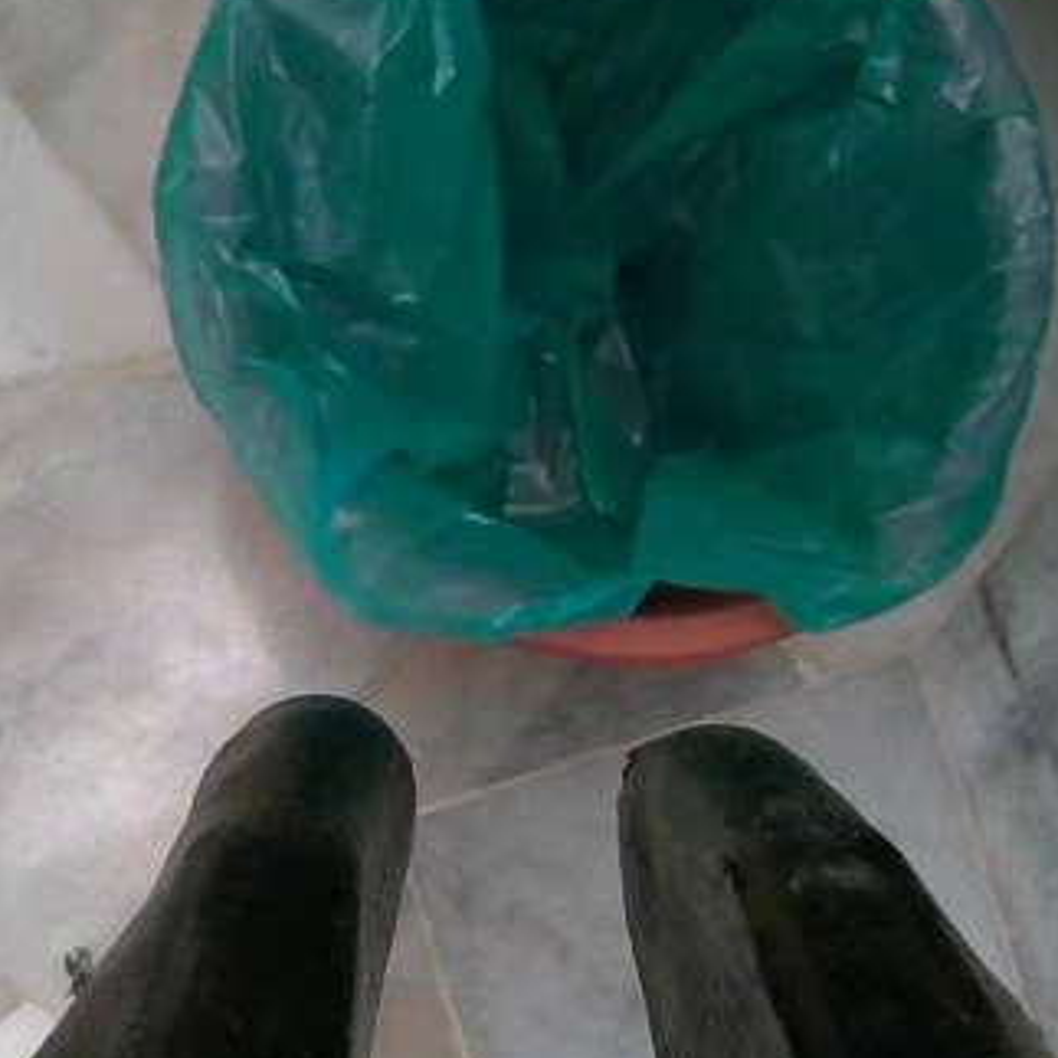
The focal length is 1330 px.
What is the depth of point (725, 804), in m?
0.078
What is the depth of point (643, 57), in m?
0.469
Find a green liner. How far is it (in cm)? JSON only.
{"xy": [623, 253], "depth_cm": 58.5}
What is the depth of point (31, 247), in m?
0.647
